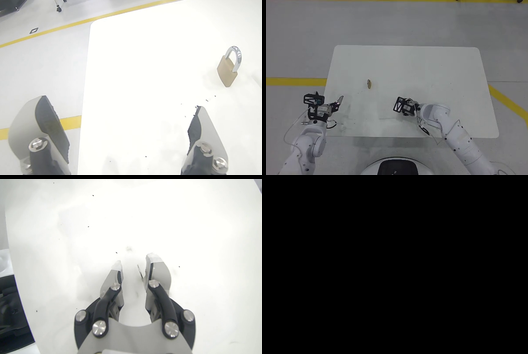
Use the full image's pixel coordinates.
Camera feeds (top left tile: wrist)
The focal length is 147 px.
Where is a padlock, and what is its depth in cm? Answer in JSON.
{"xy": [228, 71], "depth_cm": 23.5}
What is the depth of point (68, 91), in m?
1.285
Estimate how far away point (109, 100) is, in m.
0.280
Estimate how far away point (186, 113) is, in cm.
23.7
